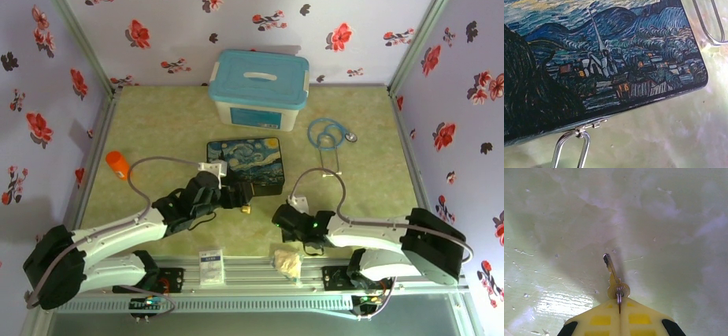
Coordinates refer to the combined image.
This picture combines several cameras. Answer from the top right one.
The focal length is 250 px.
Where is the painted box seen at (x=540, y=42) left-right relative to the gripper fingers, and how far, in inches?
1.7 to the left
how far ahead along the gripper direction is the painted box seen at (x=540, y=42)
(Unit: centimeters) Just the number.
5.8
